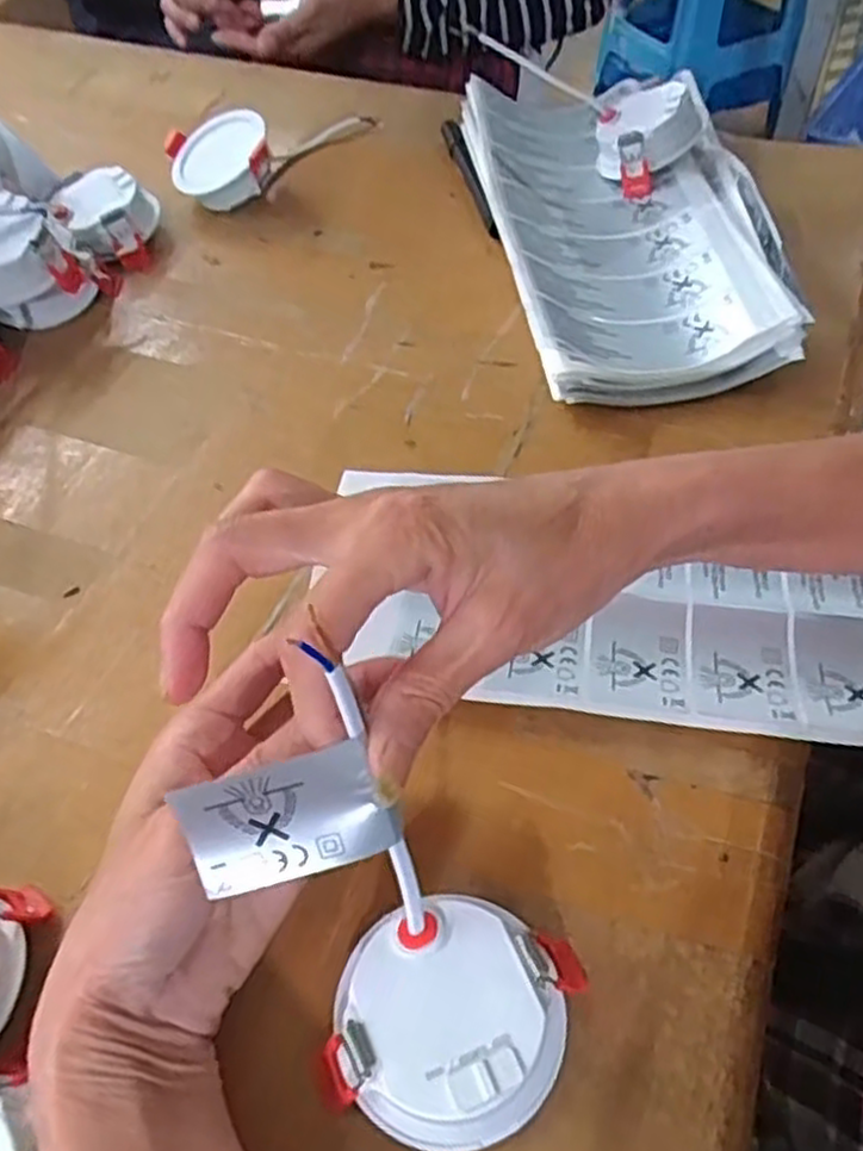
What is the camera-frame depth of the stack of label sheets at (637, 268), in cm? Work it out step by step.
Edges: (469, 83), (802, 358)
Physical size across the line of sight ≈ 26.9 cm
Apparent size = √((802 - 469)² + (358 - 83)²) = 432 px
Focal length ≈ 860 px
Distance from the camera = focal length · physical size / apparent size = 860 · 26.9 / 432 = 53.6 cm
